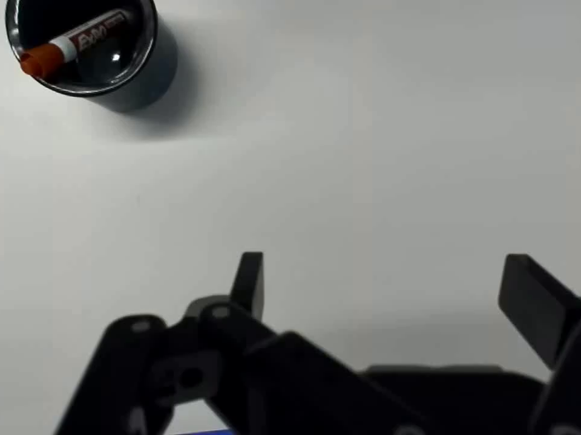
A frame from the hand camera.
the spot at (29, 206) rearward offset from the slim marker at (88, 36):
75 mm.
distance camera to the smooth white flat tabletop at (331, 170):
421 mm.
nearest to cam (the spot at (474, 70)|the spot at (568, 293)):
The spot at (568, 293).
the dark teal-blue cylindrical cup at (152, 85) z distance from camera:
364 mm.
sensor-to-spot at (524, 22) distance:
415 mm.
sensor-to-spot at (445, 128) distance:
422 mm.
